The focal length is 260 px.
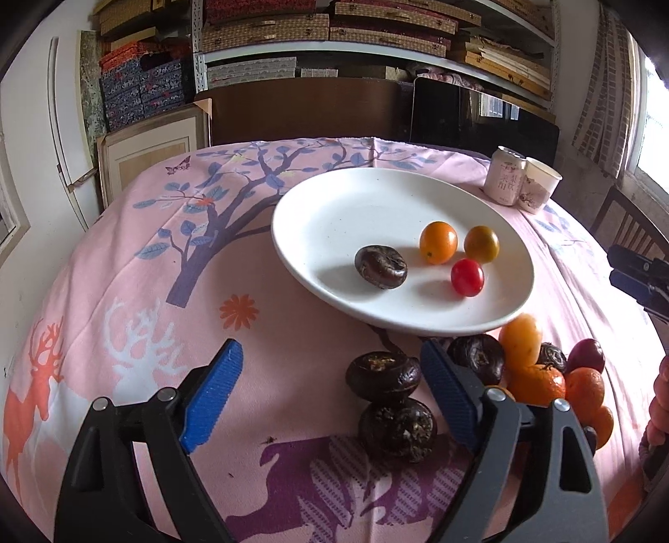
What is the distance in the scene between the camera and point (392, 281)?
0.181 meters

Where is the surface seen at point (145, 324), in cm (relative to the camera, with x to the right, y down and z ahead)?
(-15.2, 4.0, 16.8)

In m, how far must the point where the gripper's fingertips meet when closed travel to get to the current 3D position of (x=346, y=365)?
0.039

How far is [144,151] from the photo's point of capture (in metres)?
0.829

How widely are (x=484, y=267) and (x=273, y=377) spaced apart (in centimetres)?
21.5

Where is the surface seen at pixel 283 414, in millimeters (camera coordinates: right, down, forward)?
(-28, 82, 134)

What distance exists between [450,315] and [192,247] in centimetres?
24.8

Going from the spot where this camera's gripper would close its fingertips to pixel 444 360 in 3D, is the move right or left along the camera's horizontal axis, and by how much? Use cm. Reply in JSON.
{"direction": "right", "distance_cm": 4.5}

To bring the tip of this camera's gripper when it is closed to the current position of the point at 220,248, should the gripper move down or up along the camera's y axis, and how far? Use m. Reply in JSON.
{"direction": "up", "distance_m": 0.061}

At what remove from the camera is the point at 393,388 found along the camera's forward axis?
0.383 ft

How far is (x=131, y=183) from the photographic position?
0.368 meters

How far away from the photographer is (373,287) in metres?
0.201

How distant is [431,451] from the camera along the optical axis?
117 millimetres

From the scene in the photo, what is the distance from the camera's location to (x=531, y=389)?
10.8cm

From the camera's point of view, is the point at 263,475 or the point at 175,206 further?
the point at 175,206

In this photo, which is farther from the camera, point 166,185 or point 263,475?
point 166,185

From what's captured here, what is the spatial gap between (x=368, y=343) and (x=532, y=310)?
0.172m

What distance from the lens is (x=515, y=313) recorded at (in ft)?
0.467

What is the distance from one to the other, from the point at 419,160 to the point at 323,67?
843mm

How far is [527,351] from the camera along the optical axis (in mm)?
130

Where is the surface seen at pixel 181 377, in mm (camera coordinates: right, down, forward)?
(-102, 70, 144)

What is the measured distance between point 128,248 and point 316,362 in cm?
25.0

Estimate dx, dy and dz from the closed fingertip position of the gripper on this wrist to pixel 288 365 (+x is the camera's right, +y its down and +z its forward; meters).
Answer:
(-0.027, 0.024, 0.028)

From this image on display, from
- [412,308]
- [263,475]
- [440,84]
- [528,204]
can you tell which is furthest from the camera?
[440,84]

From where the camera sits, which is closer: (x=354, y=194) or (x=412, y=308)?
(x=412, y=308)

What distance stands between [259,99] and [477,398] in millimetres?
1158

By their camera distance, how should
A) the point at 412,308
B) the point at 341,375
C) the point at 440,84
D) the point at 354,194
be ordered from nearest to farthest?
the point at 341,375
the point at 412,308
the point at 354,194
the point at 440,84
